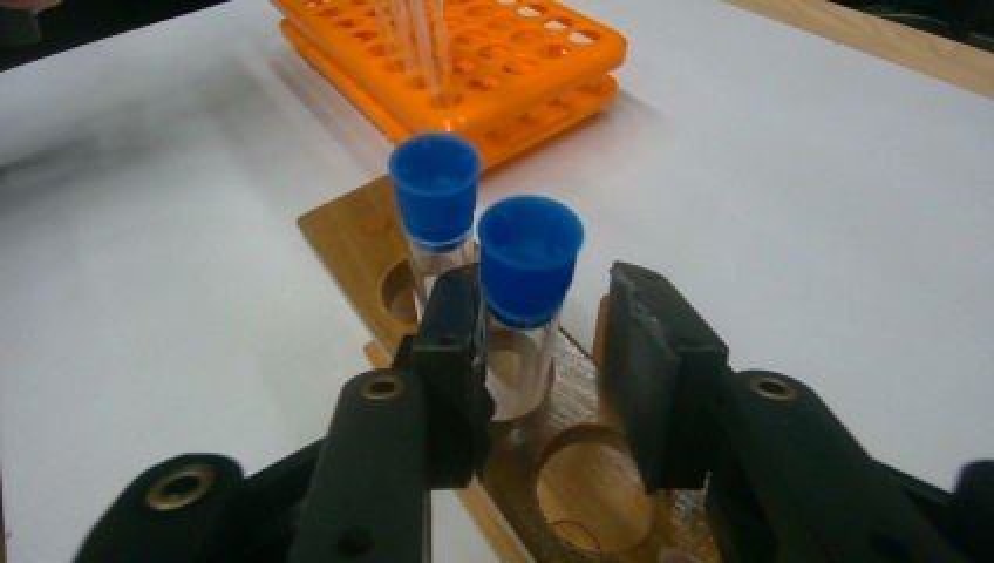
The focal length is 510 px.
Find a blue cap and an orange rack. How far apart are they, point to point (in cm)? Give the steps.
Blue cap: at (528, 228), depth ≈ 6.9 cm
Orange rack: at (533, 52), depth ≈ 26.7 cm
Offset in the image plane ≈ 11.4 cm
Depth offset = 26.7 - 6.9 = 19.8 cm
Total distance = sqrt(offset in the image plane^2 + depth offset^2) = sqrt(11.4^2 + 19.8^2) = 22.8 cm
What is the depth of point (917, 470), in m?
0.17
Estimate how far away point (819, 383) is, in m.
0.19
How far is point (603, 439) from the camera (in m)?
0.09
